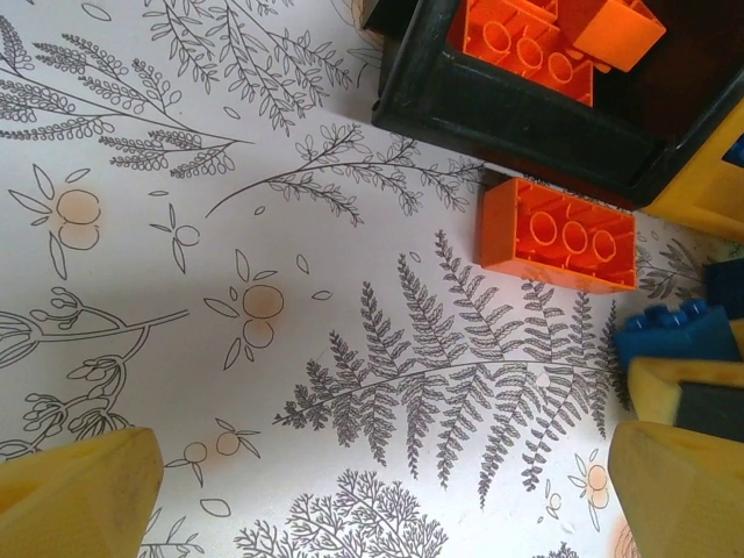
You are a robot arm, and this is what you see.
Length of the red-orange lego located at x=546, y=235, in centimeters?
About 6.5 centimeters
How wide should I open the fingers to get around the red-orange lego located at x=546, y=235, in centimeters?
About 3.4 centimeters
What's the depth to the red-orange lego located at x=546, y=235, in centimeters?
About 17.2 centimeters
